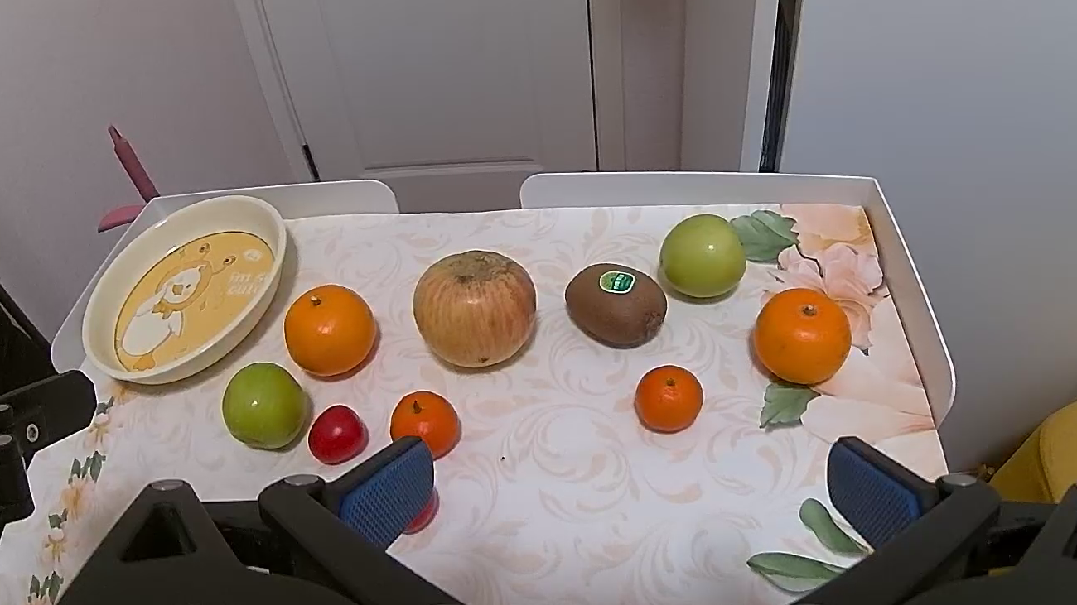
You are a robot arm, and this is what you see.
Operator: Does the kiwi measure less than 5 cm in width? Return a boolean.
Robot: False
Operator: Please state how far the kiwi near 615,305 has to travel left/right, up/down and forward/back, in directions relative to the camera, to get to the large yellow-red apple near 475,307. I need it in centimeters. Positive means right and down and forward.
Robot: -7.8, 0.1, -3.2
